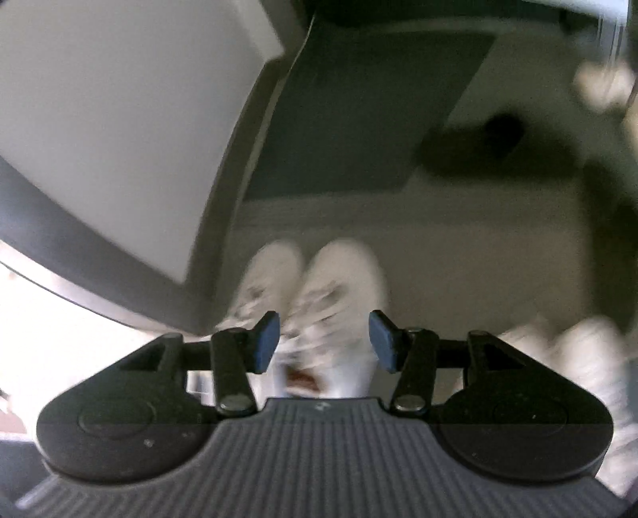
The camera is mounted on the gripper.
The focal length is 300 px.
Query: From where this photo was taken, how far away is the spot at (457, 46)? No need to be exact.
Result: I'd say 60 centimetres.
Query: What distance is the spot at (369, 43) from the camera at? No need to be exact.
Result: 70 centimetres or so.
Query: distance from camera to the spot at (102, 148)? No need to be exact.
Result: It's 29 centimetres away.
